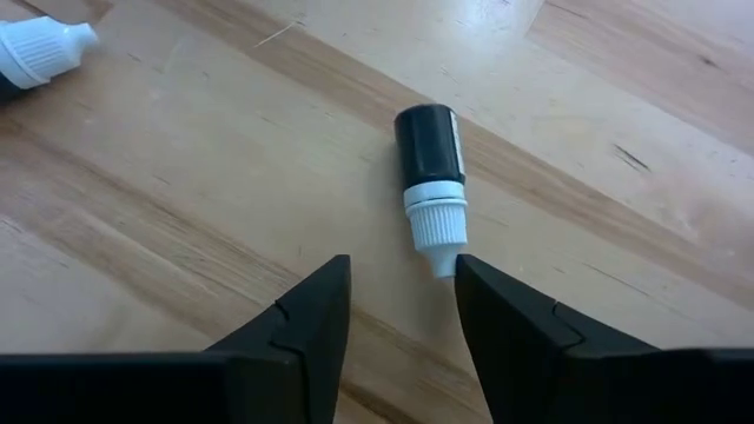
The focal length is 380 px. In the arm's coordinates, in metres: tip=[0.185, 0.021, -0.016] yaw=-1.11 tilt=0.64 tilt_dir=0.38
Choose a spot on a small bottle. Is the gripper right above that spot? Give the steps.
Small bottle: pixel (430, 177)
Spot straight below the gripper: (410, 277)
Offset right in the image: about 0.004 m
Offset up in the image: about 0.025 m
Image right, in the arm's axes = (cos(yaw), sin(yaw)) = (cos(-1.11), sin(-1.11)) = (0.445, -0.896)
Image up, in the arm's axes = (-sin(yaw), cos(yaw)) = (0.896, 0.445)
Move = offset right * image right + offset up * image up = 0.004 * (0.445, -0.896) + 0.025 * (0.896, 0.445) = (0.024, 0.008) m
New position = tip + move = (0.185, 0.021) + (0.024, 0.008) = (0.209, 0.029) m
Length of the move = sqrt(0.024^2 + 0.008^2) = 0.025 m
Lined up (within 0.02 m)? 0.025 >= 0.02, so no
